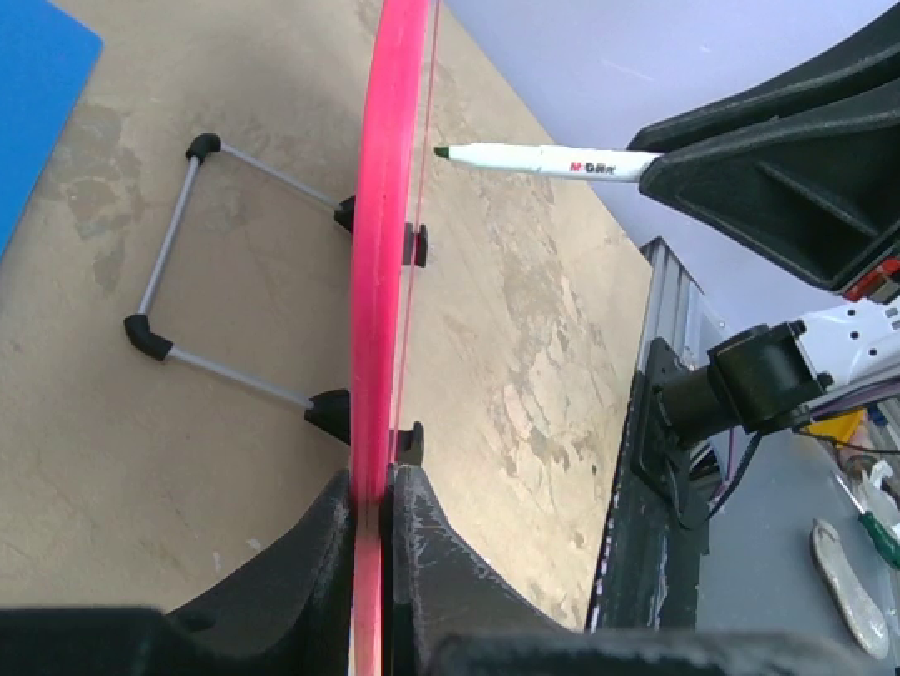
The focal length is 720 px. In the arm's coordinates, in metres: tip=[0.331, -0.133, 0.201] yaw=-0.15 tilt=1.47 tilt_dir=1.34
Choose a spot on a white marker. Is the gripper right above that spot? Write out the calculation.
White marker: pixel (549, 160)
Spot straight below the gripper: (71, 652)
Offset right in the picture ≈ 0.047 m
Offset up in the picture ≈ 0.119 m
Picture right, in the arm's axes = (cos(yaw), sin(yaw)) = (cos(-0.15), sin(-0.15)) = (0.989, -0.149)
Picture up, in the arm's axes = (-sin(yaw), cos(yaw)) = (0.149, 0.989)
Move = offset right × picture right + offset up × picture up = 0.047 × (0.989, -0.149) + 0.119 × (0.149, 0.989) = (0.064, 0.111) m
New position = tip + move = (0.331, -0.133) + (0.064, 0.111) = (0.395, -0.022) m
Length of the move = √(0.064² + 0.111²) = 0.128 m
Lined up (within 0.02 m)? 0.128 ≥ 0.02, so no
